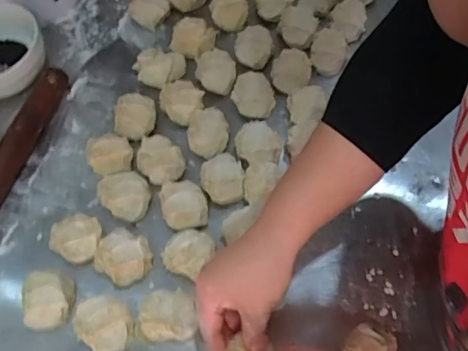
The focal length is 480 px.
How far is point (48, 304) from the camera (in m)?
0.479
